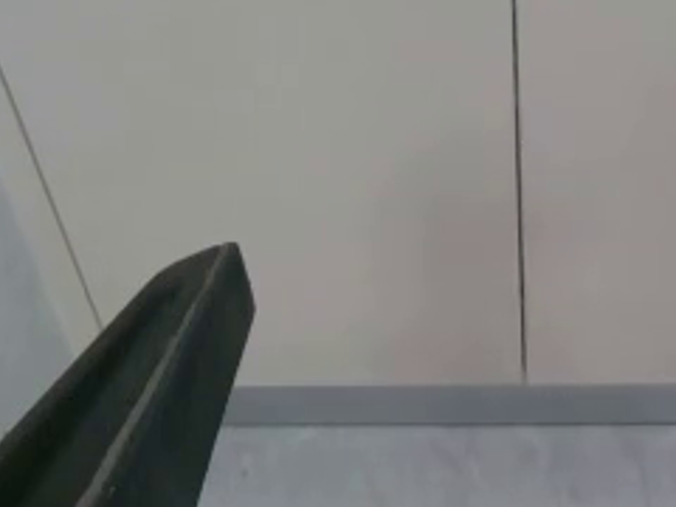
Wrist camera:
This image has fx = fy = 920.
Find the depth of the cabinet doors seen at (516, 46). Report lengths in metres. 0.700 m.
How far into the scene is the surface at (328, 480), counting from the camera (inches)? 39.6 in.
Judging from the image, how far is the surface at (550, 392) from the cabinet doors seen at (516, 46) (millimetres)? 438 mm.
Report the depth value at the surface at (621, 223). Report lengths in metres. 0.780 m.
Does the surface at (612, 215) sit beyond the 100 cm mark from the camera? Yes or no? No.
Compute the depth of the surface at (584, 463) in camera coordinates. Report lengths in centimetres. 96.1 cm.
